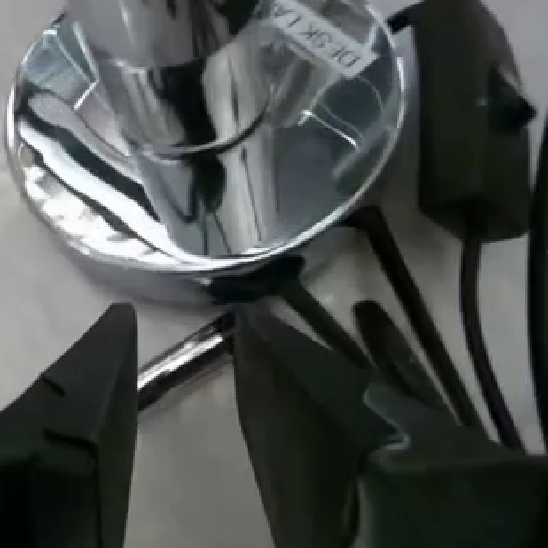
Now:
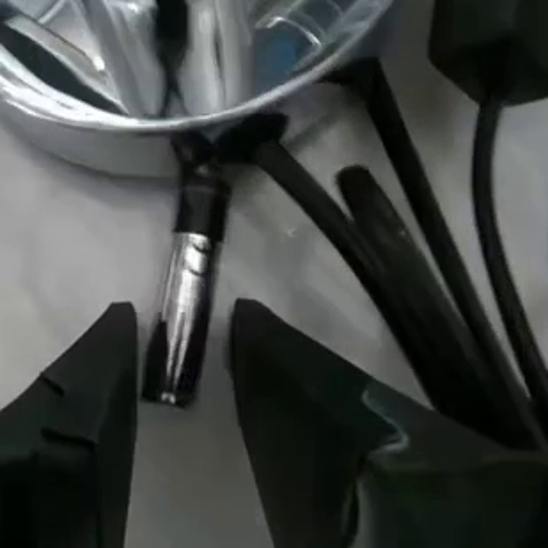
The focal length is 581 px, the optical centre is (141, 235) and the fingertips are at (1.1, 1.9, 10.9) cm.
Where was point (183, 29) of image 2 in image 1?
[219, 185]
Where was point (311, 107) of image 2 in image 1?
[319, 249]
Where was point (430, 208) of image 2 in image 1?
[428, 329]
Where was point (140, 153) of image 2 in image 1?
[178, 287]
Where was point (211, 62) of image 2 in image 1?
[242, 211]
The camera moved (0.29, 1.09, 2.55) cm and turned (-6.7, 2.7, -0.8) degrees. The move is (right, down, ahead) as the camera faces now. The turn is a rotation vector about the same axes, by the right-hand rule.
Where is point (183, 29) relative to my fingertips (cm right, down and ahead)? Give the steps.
Same point in image 1: (219, 185)
Lens distortion: small
With the camera's turn undone = (219, 185) rotated by (6.7, -2.7, 0.8) degrees = (194, 117)
Parallax in y = 117 - 29 = 88 px
Pixels from centre = 117 - 235 = -118 px
Depth = (focal length × move down - pixels from centre × move ahead) / parallax = (581 × 1.09 - (-118) × 2.55) / 88 = (633.29 - (-300.9)) / 88 = 934.19 / 88 = 10.6 cm
Right of the camera = (x - centre x) × depth / focal length = (183 - 141) × 10.6 / 581 = 0.8 cm
Down from the camera = (y - centre y) × depth / focal length = (29 - 235) × 10.6 / 581 = -3.8 cm
Offset = (right, down, depth) - fingertips = (0.8, -3.8, 10.6) - (1.1, 1.9, 10.9) = (-0.3, -5.7, -0.3) cm
Between the fingers? no
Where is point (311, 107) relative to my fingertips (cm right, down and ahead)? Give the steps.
Same point in image 1: (319, 249)
Lens distortion: small
With the camera's turn undone = (319, 249) rotated by (6.7, -2.7, 0.8) degrees = (290, 183)
Parallax in y = 183 - 107 = 76 px
Pixels from centre = 183 - 235 = -52 px
Depth = (focal length × move down - pixels from centre × move ahead) / parallax = (581 × 1.09 - (-52) × 2.55) / 76 = (633.29 - (-132.6)) / 76 = 765.89 / 76 = 10.1 cm
Right of the camera = (x - centre x) × depth / focal length = (311 - 141) × 10.1 / 581 = 3.0 cm
Down from the camera = (y - centre y) × depth / focal length = (107 - 235) × 10.1 / 581 = -2.2 cm
Offset = (right, down, depth) - fingertips = (3.0, -2.2, 10.1) - (1.1, 1.9, 10.9) = (1.9, -4.1, -0.8) cm
Between the fingers? no
